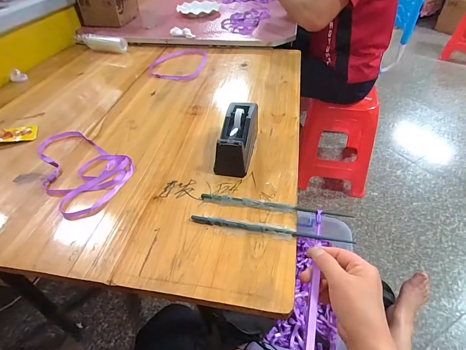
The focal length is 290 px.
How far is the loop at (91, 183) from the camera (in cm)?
53.8
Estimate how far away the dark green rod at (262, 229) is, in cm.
42.0
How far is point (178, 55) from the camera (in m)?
0.883
